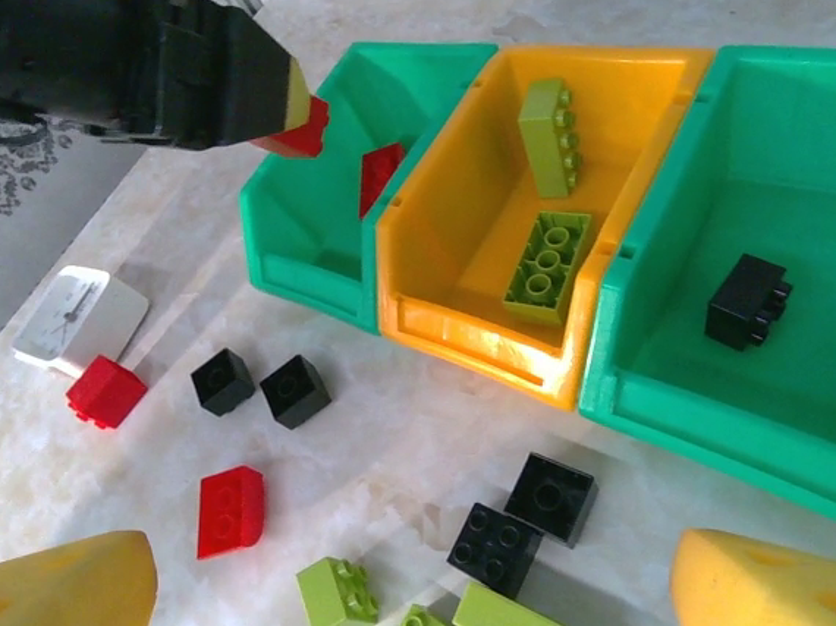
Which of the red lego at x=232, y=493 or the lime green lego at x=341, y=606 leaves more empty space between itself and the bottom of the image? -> The red lego
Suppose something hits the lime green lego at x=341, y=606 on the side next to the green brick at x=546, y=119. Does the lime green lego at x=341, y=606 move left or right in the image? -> Left
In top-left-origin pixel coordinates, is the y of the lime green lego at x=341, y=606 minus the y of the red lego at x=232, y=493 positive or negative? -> Positive
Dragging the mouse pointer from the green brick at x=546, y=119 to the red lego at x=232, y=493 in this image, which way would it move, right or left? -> Left
